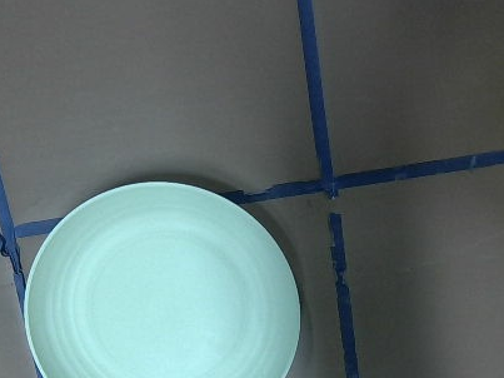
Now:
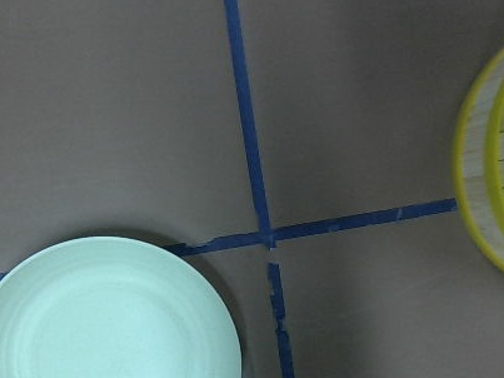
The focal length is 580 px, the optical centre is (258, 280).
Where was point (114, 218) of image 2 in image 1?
[170, 163]
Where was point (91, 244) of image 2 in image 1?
[147, 190]
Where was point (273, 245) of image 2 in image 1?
[335, 194]
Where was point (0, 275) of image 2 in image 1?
[55, 221]
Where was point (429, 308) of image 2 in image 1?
[500, 263]
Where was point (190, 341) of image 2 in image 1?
[247, 292]
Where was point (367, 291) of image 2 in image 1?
[433, 243]
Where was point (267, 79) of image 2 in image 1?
[334, 11]
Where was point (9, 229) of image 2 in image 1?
[63, 174]
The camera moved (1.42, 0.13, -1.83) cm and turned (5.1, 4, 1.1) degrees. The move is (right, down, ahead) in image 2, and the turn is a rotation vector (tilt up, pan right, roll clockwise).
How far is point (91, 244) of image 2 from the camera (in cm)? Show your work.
Same point in image 1: (147, 190)
Lens distortion: small
With the camera's turn undone = (147, 190) rotated by (-5.1, -4, -1.1) degrees = (104, 244)
Shift in x = 104 - 91 = 13 px
Pixels from centre = 104 - 258 = -154 px
Depth = (focal length * move right - pixels from centre * move ahead) / shift = (580 * 1.42 - (-154) * (-1.83)) / 13 = (823.6 - 281.82) / 13 = 541.78 / 13 = 41.7 cm
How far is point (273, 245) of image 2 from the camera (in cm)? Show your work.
Same point in image 1: (335, 194)
Lens distortion: small
With the camera's turn undone = (335, 194) rotated by (-5.1, -4, -1.1) degrees = (292, 246)
Shift in x = 292 - 273 = 19 px
Pixels from centre = 292 - 258 = 34 px
Depth = (focal length * move right - pixels from centre * move ahead) / shift = (580 * 1.42 - 34 * (-1.83)) / 19 = (823.6 - (-62.22)) / 19 = 885.82 / 19 = 46.6 cm
